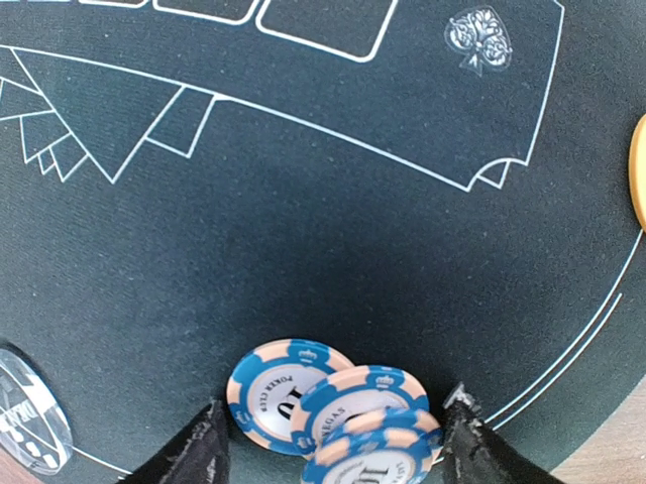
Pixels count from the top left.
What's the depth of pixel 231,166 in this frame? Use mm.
83 mm

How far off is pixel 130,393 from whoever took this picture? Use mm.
92 mm

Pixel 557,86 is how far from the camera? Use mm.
78 mm

